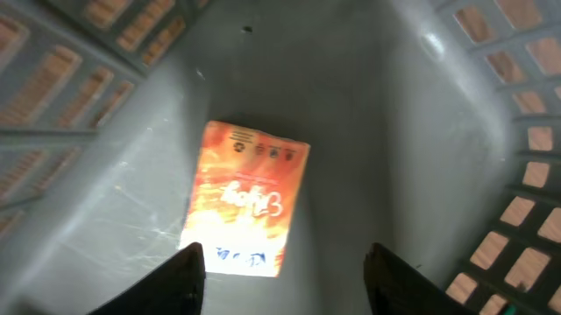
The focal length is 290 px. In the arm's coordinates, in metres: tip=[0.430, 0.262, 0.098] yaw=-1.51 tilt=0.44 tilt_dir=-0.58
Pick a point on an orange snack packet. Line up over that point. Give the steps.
Orange snack packet: at (252, 162)
Going straight down, the gripper lands at: (254, 215)
Gap right in the image ≈ 0.000 m
Gap up in the image ≈ 0.027 m
Image right, in the arm's axes = (cos(yaw), sin(yaw)) = (cos(-1.51), sin(-1.51)) = (0.061, -0.998)
Image up, in the arm's axes = (-sin(yaw), cos(yaw)) = (0.998, 0.061)
Move = gap right · image right + gap up · image up = 0.000 · (0.061, -0.998) + 0.027 · (0.998, 0.061) = (0.027, 0.002) m
Goal = tip + move = (0.430, 0.262) + (0.027, 0.002) = (0.457, 0.264) m
Distance to move = √(0.027² + 0.002²) = 0.027 m
Lined up already (within 0.02 m)? 0.027 ≥ 0.02, so no
